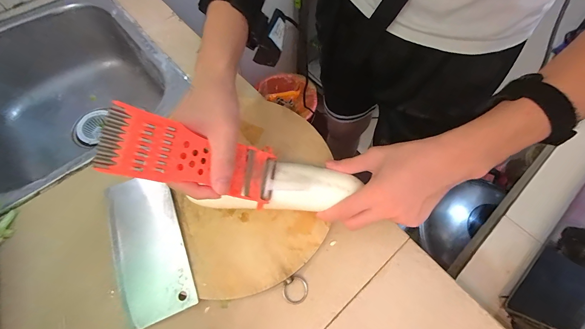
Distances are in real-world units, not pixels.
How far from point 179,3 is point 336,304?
2.571 feet

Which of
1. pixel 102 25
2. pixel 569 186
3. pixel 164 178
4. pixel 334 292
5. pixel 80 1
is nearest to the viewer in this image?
pixel 164 178

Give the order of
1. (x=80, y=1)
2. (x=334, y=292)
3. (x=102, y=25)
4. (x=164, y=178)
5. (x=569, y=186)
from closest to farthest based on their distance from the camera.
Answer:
(x=164, y=178) < (x=334, y=292) < (x=569, y=186) < (x=80, y=1) < (x=102, y=25)

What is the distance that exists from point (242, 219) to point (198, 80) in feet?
0.59

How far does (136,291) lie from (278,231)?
17.6 cm

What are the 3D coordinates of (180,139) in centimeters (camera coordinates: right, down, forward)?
(-10.2, -2.2, 24.6)

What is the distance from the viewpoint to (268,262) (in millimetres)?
327

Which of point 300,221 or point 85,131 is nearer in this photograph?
point 300,221

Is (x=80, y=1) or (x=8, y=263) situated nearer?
(x=8, y=263)

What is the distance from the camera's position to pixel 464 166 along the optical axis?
272 mm

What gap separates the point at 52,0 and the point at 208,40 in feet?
1.92

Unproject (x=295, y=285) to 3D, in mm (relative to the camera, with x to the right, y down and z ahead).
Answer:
(4, 145, 326)

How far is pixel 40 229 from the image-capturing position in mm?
359

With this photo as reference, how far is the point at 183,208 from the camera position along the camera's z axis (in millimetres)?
357

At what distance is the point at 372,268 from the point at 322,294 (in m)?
0.07

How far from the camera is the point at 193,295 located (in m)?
0.31

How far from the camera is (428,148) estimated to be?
286mm

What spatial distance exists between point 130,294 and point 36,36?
0.63 m

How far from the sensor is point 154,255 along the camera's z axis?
326 mm

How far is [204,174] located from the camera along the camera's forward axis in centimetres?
26.2

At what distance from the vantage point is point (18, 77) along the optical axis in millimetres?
598

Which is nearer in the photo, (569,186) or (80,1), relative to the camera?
(569,186)

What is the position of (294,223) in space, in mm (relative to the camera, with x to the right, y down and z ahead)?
(3, 76, 351)
